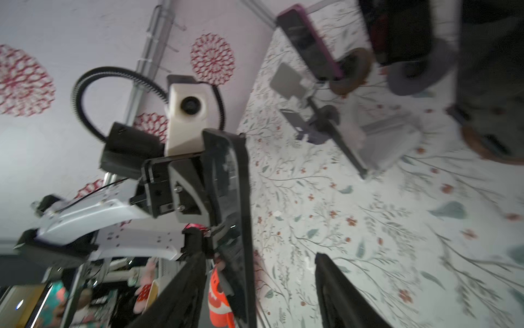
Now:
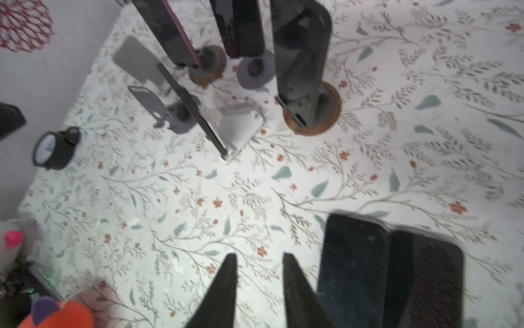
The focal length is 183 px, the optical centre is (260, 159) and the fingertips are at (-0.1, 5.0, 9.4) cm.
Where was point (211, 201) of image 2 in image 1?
[345, 217]
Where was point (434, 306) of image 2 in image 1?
out of view
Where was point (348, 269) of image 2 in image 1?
out of view
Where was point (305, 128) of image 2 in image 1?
[506, 156]
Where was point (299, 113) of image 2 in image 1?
[494, 131]
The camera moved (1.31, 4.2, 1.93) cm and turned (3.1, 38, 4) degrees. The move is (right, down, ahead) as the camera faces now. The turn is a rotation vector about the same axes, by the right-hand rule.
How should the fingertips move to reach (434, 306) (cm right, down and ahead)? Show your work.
In image 1: out of view, so can't triangulate
Depth ≈ 19.9 cm
Right of the camera ≈ 19.0 cm
Down from the camera ≈ 15.0 cm
From the fingertips = (right, down, depth) - fingertips = (19.0, 15.0, 19.9) - (-0.1, 5.0, 9.4) = (19.1, 10.0, 10.5) cm
If I closed now, would that point be between the fingertips? no
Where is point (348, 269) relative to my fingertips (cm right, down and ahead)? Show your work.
In image 1: out of view, so can't triangulate
Depth ≈ 23.1 cm
Right of the camera ≈ 11.1 cm
Down from the camera ≈ 13.0 cm
From the fingertips = (right, down, depth) - fingertips = (11.1, 13.0, 23.1) - (-0.1, 5.0, 9.4) = (11.2, 8.0, 13.7) cm
If I closed now, would that point be between the fingertips? no
